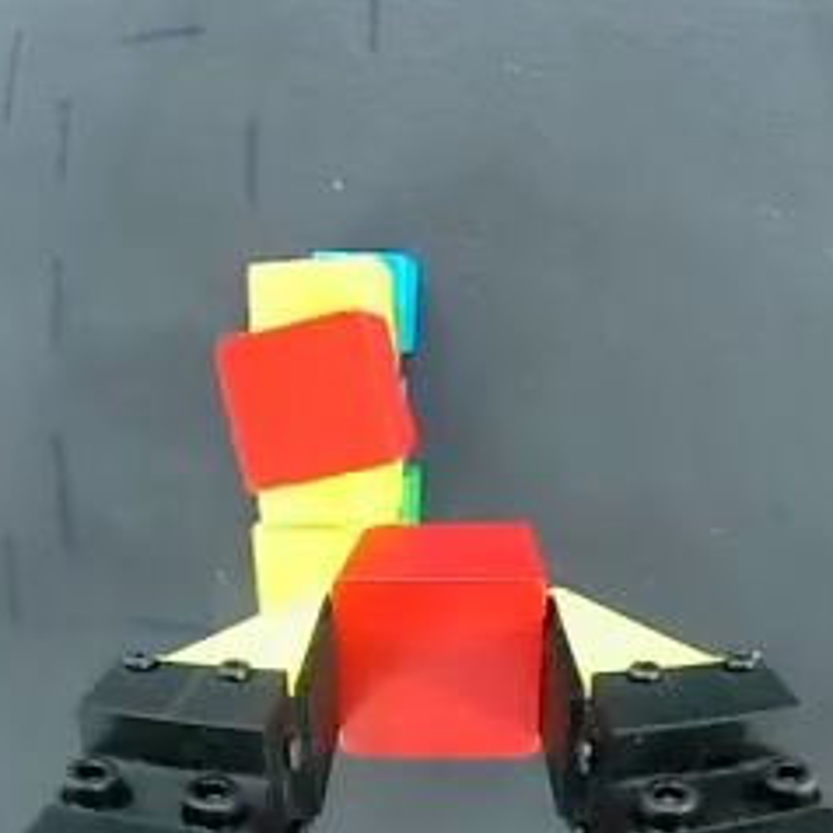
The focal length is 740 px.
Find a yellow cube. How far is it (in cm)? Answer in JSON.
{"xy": [288, 288], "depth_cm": 16.6}
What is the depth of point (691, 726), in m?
0.07
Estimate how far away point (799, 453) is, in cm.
23.9
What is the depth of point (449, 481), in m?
0.25
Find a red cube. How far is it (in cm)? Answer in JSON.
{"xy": [313, 390], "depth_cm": 13.3}
